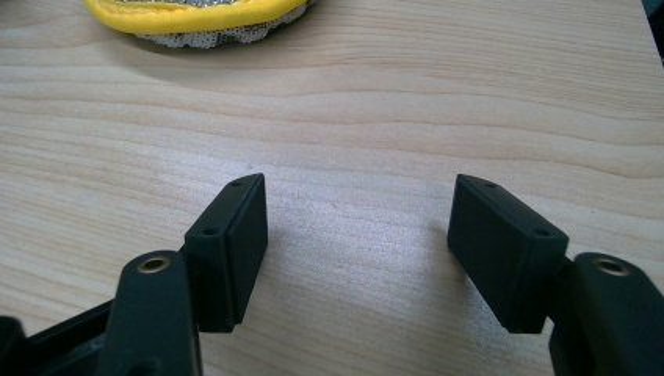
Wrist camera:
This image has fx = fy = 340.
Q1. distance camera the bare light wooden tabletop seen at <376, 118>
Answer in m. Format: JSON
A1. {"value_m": 0.131}

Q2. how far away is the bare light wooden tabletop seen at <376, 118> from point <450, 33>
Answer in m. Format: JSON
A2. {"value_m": 0.063}

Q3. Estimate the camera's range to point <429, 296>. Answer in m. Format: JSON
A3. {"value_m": 0.098}

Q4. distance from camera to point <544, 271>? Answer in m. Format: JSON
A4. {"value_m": 0.065}

